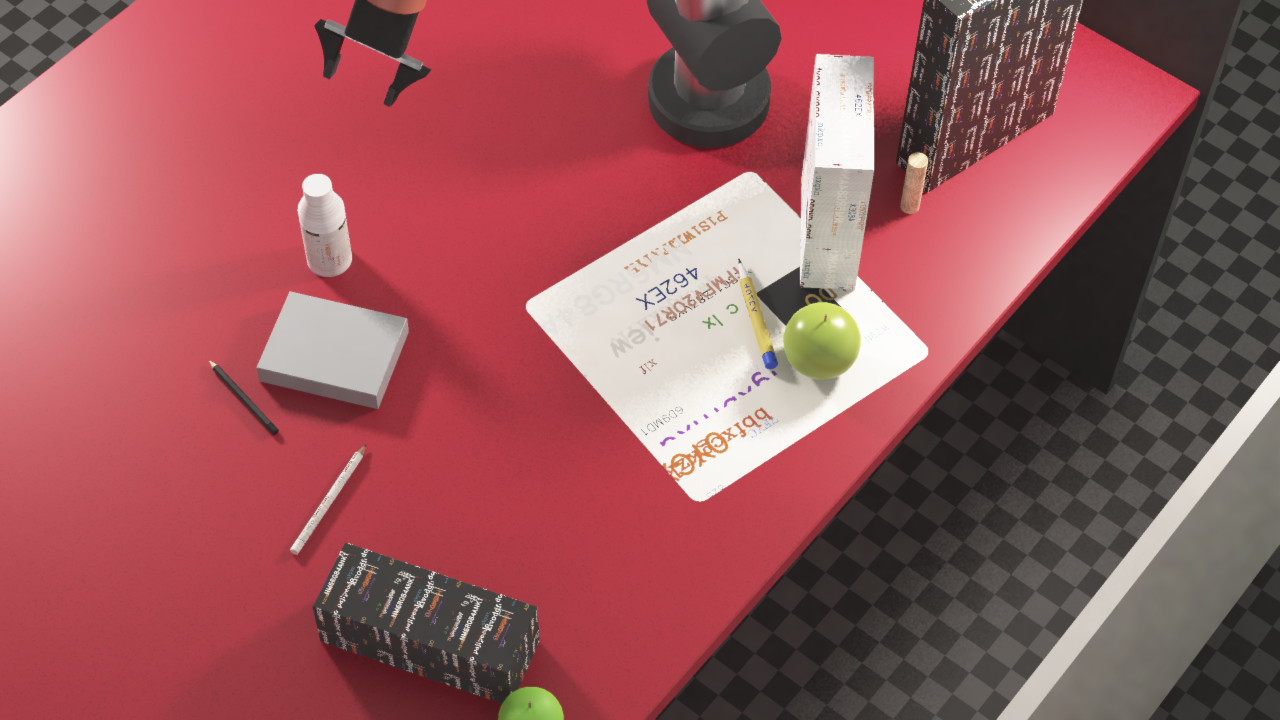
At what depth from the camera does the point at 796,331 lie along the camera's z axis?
90.82 inches

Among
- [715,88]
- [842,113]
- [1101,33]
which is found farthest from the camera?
[1101,33]

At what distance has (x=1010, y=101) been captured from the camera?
8.074 feet

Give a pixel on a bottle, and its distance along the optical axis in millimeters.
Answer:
(324, 227), 2344 millimeters

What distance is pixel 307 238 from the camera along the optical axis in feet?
7.770

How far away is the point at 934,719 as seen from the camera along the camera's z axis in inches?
111.06

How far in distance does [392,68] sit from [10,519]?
690 millimetres

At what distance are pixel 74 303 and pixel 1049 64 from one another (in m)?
1.083

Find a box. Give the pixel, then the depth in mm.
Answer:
(426,623), 2106 mm

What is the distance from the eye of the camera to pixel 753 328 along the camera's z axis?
2.377 metres

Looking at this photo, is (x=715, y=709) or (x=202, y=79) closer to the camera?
(x=202, y=79)

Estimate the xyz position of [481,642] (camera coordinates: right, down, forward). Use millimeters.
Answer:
(-148, 263, 2095)

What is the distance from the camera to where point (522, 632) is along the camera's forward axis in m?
2.102

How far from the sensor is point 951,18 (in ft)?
7.446

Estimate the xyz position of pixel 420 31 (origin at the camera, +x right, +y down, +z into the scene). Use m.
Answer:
(-0.255, -0.382, 2.614)

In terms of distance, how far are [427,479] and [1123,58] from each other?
0.964 meters

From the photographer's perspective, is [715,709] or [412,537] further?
[715,709]

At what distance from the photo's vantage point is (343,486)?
227.1cm

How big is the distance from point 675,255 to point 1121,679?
647 mm
